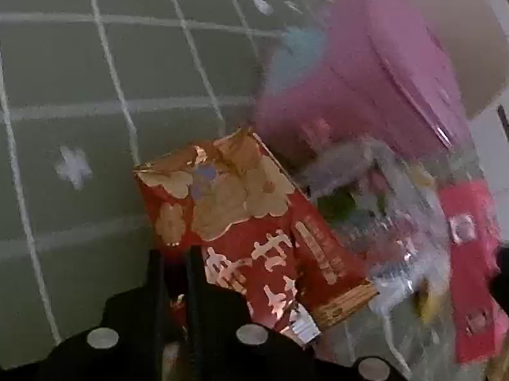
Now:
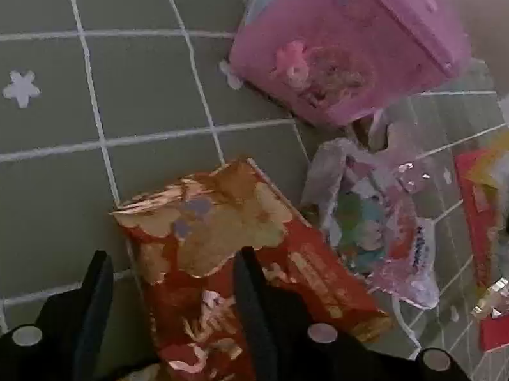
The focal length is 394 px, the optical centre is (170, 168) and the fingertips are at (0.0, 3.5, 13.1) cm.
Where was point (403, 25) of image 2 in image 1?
[424, 119]
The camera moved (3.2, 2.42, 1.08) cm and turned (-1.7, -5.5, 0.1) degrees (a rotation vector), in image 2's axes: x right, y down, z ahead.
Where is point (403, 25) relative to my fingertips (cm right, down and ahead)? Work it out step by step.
Same point in image 1: (424, 119)
Lens distortion: too large to triangulate
Depth by eye: about 11.1 cm
Right of the camera: about 8.0 cm
Down from the camera: about -4.9 cm
Offset = (right, down, depth) - fingertips = (8.0, -4.9, 11.1) - (0.0, 3.5, 13.1) = (8.0, -8.4, -2.0) cm
Would the fingertips close on that exact spot? no
